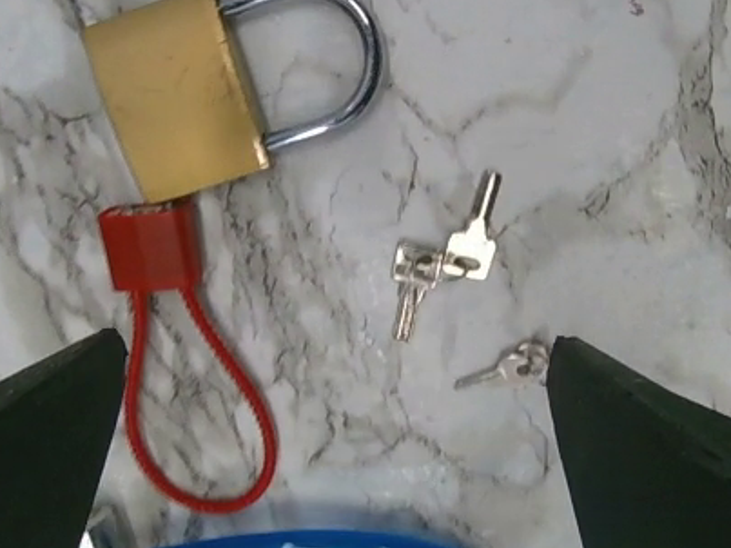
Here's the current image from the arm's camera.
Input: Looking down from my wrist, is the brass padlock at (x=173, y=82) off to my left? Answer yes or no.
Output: yes
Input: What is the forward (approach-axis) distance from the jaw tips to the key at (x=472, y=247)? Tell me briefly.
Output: Around 98 millimetres to go.
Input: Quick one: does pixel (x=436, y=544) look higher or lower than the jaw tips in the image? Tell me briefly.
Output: Pixel (x=436, y=544) is lower in the image.
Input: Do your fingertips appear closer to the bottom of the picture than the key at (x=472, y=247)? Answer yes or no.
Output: Yes.
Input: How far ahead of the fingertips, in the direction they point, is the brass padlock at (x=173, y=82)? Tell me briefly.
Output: It's 127 millimetres.
